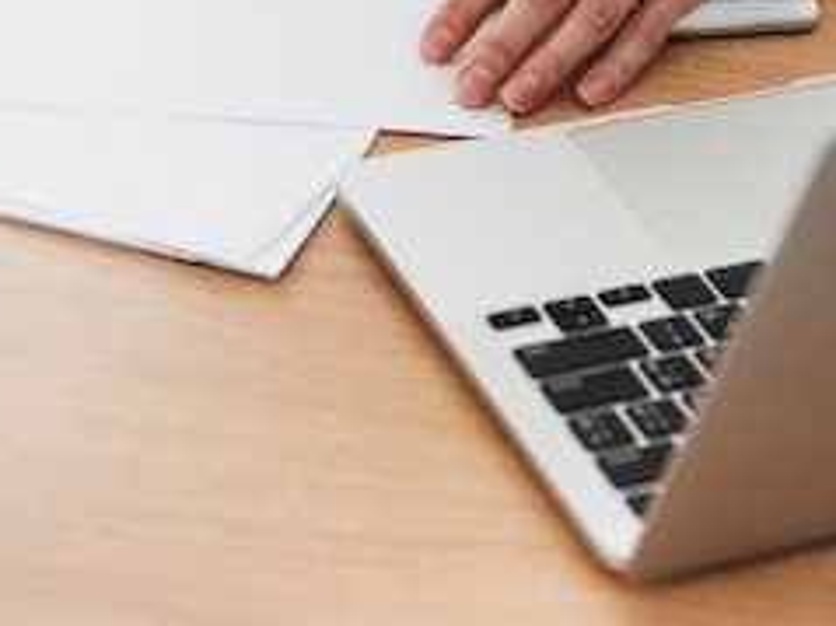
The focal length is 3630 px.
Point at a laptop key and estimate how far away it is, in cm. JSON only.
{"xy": [582, 351], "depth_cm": 110.6}
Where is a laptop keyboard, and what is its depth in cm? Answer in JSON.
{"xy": [631, 365], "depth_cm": 110.1}
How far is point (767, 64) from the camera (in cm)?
126.5
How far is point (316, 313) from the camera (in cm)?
113.8
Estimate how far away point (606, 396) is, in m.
1.088
